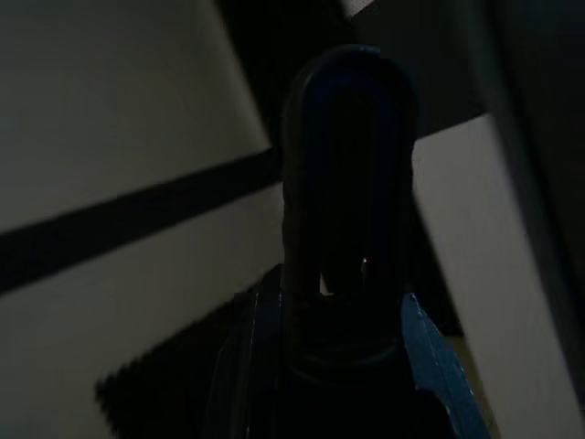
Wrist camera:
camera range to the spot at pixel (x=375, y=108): 6 cm
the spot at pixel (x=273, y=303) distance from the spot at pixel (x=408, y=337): 3 cm
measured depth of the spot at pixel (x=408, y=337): 7 cm
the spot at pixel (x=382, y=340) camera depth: 7 cm
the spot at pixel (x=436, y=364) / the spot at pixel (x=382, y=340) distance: 1 cm
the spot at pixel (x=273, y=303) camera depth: 7 cm
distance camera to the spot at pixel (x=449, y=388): 6 cm
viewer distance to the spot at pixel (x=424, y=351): 7 cm
